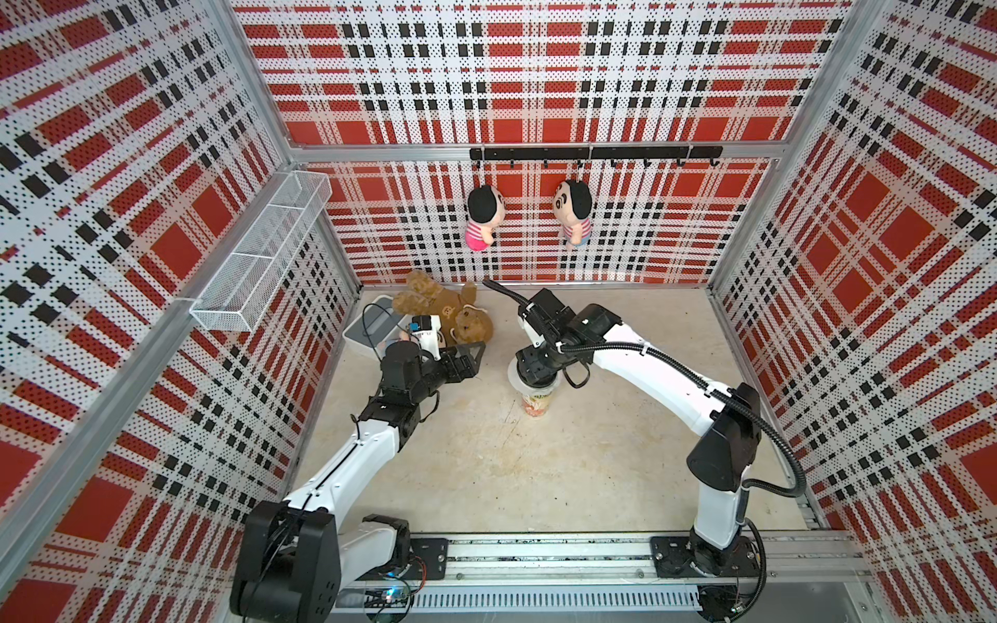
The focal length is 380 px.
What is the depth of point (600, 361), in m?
0.562
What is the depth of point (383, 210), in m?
1.064
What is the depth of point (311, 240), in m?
1.049
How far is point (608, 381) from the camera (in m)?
0.574
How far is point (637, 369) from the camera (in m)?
0.524
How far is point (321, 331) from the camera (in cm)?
109.0
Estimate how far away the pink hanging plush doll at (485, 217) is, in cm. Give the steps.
Physical span ≈ 16.7 cm
Opposite edges: (485, 184), (485, 250)
Span in pixels = 250 - 184 = 66 px
Distance from the camera = focal length × physical span / span in pixels = 380 × 16.7 / 66 = 96.2 cm
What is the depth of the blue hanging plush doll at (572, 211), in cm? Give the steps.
Physical span ≈ 15.7 cm
Opposite edges: (572, 179), (572, 243)
Span in pixels = 243 - 179 = 64 px
Distance from the camera = focal length × physical span / span in pixels = 380 × 15.7 / 64 = 93.2 cm
